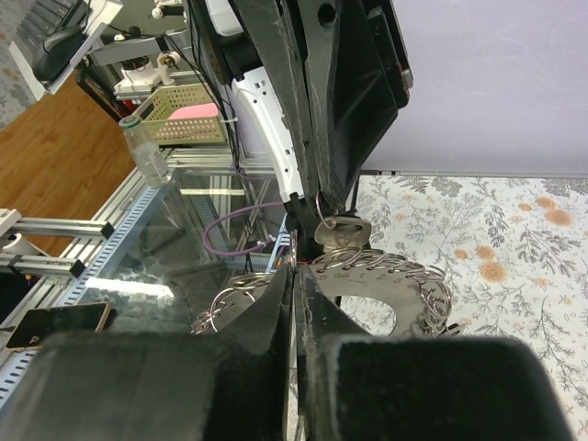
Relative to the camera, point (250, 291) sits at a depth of 0.161 m.
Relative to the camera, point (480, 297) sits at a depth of 0.541 m.
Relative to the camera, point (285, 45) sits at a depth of 0.160 m.
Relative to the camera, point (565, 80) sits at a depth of 0.632 m.
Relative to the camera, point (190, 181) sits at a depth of 0.884 m.
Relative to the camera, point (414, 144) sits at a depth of 0.789 m.
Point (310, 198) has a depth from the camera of 0.152 m.
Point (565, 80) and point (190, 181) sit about 0.795 m from each other.
